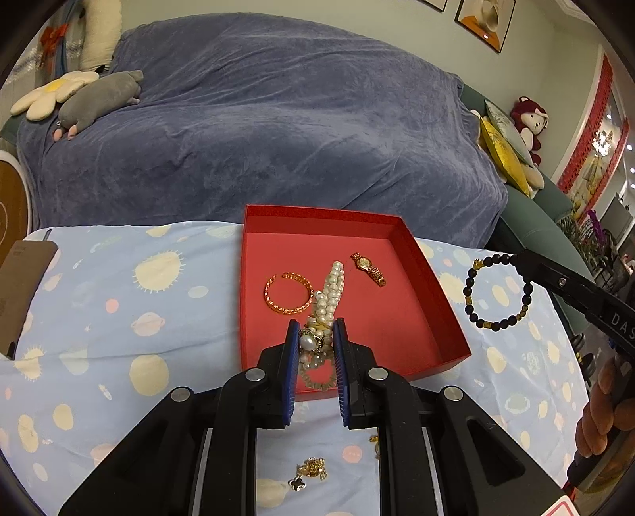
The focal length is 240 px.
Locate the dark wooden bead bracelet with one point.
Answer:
(497, 293)

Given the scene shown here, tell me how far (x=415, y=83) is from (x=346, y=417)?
1.497 metres

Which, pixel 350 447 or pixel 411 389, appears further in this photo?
pixel 350 447

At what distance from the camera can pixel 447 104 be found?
1.051 metres

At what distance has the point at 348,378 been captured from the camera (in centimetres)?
7.7

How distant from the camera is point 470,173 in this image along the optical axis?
0.890 meters

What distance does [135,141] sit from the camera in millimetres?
526

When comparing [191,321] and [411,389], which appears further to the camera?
[191,321]

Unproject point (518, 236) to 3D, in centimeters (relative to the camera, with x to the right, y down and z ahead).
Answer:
(92.9, -14.0, 86.0)

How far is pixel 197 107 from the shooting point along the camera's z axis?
707 millimetres

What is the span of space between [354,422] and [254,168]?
72.3 cm

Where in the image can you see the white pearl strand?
(331, 291)

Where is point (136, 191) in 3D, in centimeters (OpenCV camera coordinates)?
(-59.0, -24.5, 60.8)

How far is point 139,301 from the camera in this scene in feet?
0.745

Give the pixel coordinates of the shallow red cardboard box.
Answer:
[412, 317]

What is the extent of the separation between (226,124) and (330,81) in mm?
546

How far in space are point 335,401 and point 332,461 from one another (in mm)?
62

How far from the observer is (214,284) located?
27.2 cm

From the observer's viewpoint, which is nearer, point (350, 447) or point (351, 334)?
point (350, 447)

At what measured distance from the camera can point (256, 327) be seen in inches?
9.91
